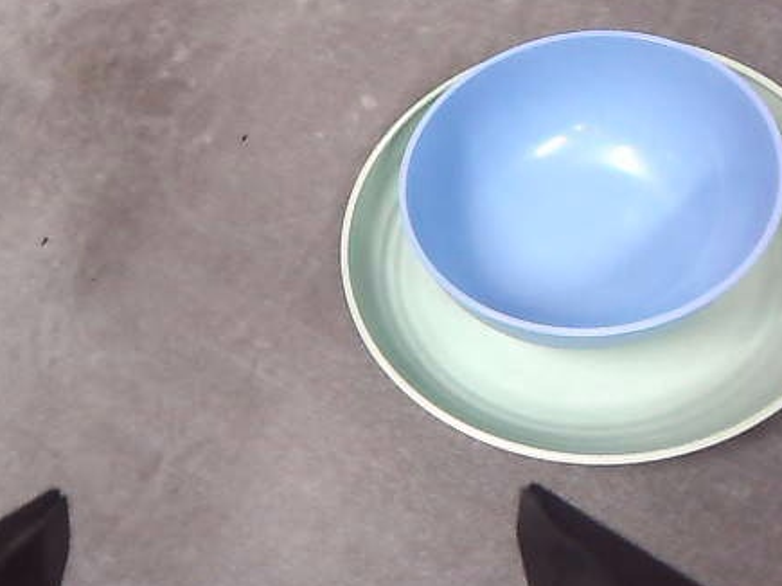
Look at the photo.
Which side border of the image, right or left, has less space between it and the green plate at pixel (671, 392)?
A) left
B) right
B
To set a cup down as far from the green plate at pixel (671, 392) as possible, which side of the image should it go on, left or right?
A) left
B) right
A
